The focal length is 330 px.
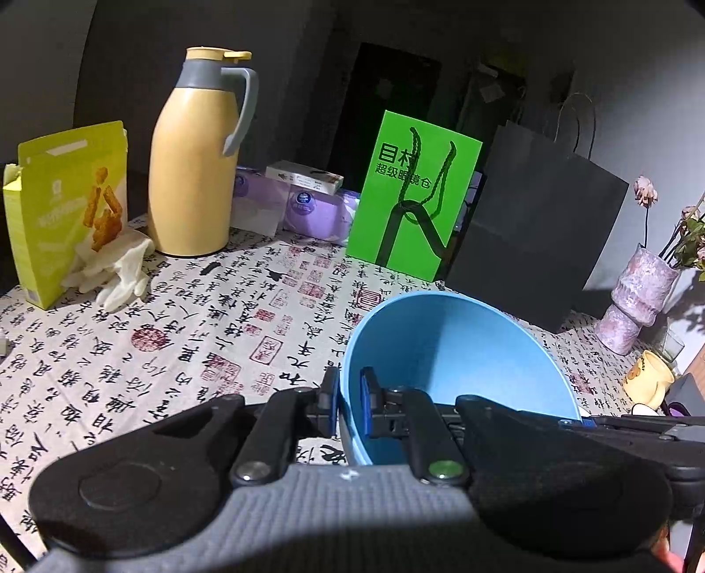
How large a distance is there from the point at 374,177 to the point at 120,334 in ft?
1.50

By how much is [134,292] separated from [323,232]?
374 mm

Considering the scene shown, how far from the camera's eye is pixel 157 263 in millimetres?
430

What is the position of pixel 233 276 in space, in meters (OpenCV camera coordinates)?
(-0.169, -0.025, 0.454)

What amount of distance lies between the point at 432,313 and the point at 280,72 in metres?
2.82

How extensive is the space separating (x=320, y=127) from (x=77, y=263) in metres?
3.89

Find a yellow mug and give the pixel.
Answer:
(648, 379)

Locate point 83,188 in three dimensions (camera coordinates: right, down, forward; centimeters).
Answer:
(-34.6, -13.6, 30.5)

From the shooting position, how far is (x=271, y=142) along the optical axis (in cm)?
254.9

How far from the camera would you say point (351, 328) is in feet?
1.40

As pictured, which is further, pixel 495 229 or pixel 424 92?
pixel 424 92

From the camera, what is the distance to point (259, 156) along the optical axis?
2.62 metres

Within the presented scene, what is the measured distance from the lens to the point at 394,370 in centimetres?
20.8

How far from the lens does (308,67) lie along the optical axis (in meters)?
2.56

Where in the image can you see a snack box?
(66, 207)

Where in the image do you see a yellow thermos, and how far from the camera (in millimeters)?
(194, 159), 392 millimeters

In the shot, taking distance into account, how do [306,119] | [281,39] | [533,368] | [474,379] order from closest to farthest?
[533,368] < [474,379] < [281,39] < [306,119]

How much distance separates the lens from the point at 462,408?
93 mm

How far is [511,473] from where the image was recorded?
0.05m

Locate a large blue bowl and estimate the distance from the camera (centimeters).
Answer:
(454, 353), 22.0 centimeters

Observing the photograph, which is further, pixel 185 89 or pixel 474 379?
pixel 185 89
